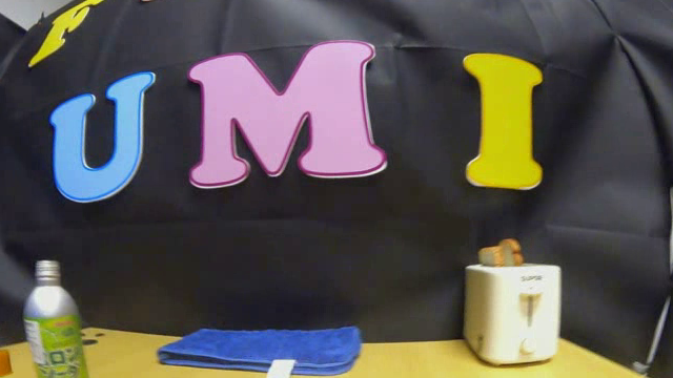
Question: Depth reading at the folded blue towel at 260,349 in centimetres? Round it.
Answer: I'd say 52 centimetres.

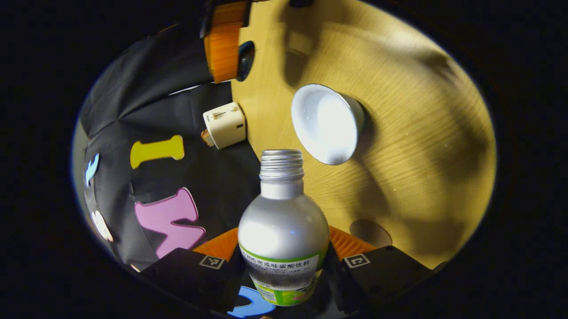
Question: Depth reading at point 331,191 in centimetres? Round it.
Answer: I'd say 22 centimetres.

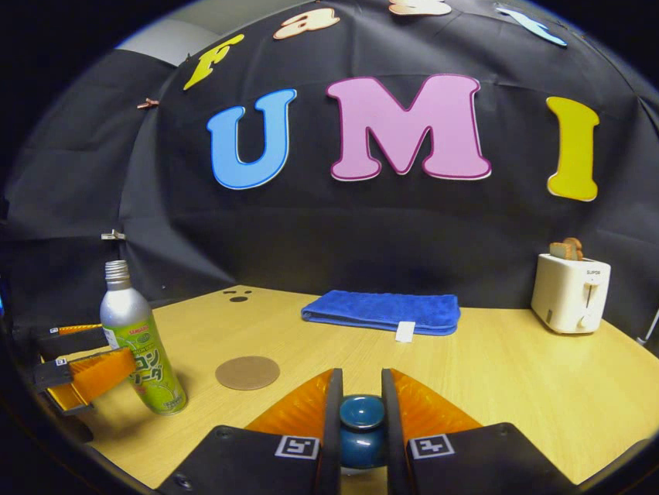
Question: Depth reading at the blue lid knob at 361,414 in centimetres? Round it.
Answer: I'd say 8 centimetres.

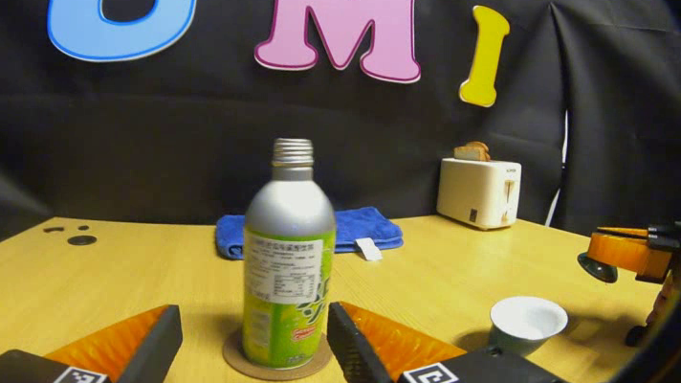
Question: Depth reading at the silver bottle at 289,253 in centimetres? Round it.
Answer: I'd say 18 centimetres.

